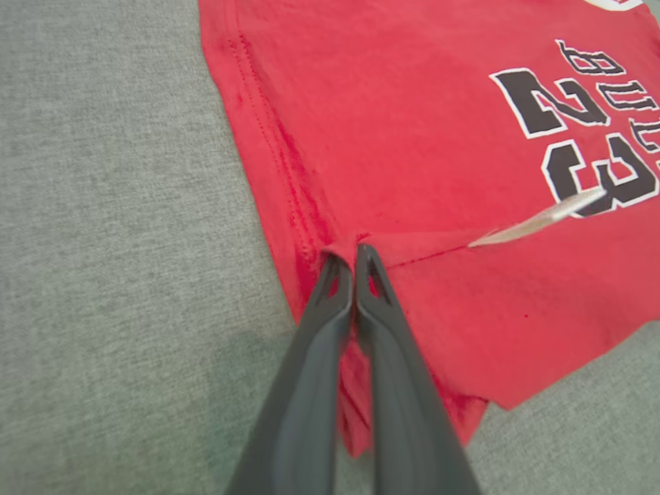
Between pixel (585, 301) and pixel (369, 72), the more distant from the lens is pixel (369, 72).
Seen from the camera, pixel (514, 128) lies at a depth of 166 millimeters.
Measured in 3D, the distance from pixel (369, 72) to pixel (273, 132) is 63 millimeters.
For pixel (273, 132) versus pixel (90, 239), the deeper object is pixel (273, 132).
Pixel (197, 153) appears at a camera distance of 125 millimeters.
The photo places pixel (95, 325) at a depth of 100 millimeters.
